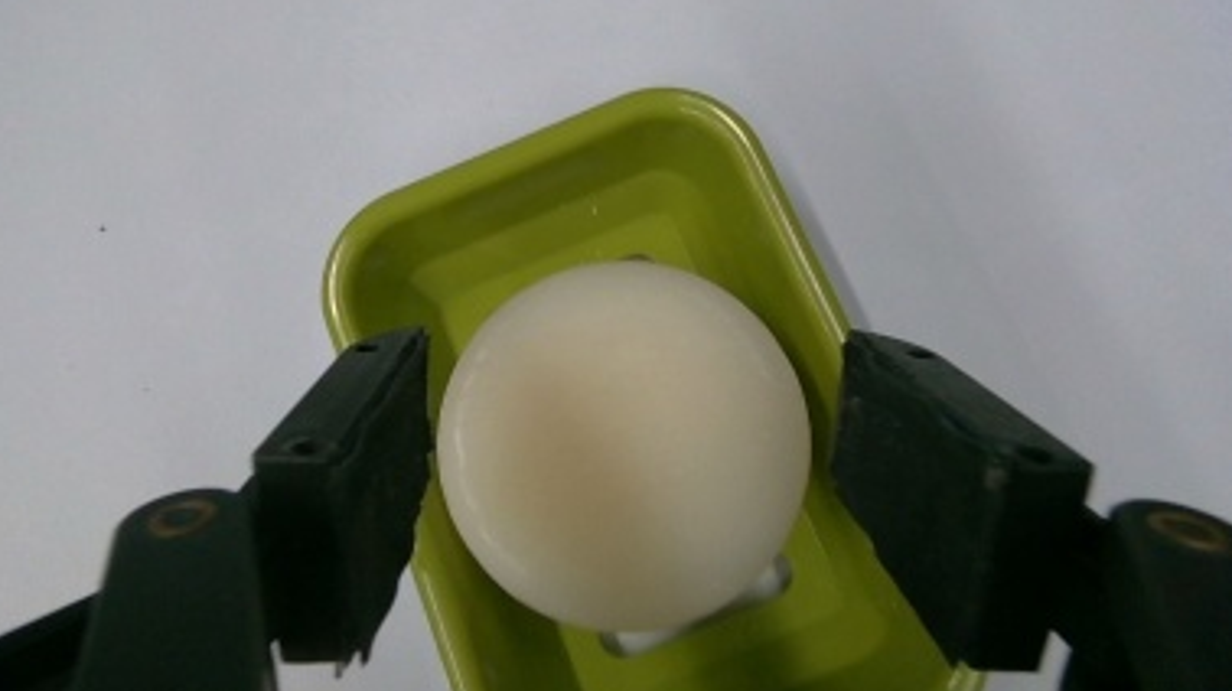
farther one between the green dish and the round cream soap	The green dish.
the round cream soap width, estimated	5.3 centimetres.
